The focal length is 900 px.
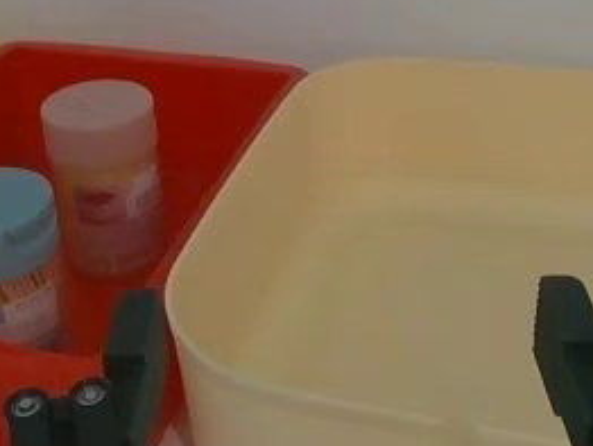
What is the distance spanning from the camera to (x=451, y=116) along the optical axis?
0.460 metres

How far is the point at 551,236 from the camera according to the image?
1.490 ft

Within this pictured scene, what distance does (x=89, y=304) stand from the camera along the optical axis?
40.8 cm

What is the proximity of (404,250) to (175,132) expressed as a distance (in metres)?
0.141

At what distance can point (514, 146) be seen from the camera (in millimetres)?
460

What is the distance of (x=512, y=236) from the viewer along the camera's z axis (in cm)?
45.5

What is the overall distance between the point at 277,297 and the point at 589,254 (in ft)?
0.513

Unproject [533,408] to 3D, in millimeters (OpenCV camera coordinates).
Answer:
(92, 71, 357)

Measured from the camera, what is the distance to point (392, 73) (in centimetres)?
45.4

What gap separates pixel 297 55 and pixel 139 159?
6.81 inches

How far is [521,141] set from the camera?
1.505ft

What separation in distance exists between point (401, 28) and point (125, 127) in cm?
19.9

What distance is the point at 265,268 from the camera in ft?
1.307

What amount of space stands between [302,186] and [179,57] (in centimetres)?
10.3

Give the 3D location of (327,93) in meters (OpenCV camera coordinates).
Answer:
(0.015, -0.065, 0.444)

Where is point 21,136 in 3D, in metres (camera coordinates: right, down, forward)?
(-0.157, -0.050, 0.510)

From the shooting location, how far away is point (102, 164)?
388mm
